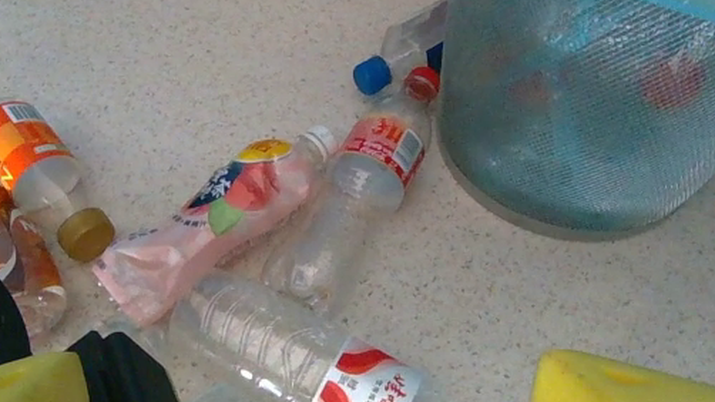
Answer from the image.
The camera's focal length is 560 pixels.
Which way the red-white label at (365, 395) moves to reach the pink bottle, left or right in the image: left.
Looking at the image, the pink bottle is positioned relative to the red-white label in this vertical direction: up.
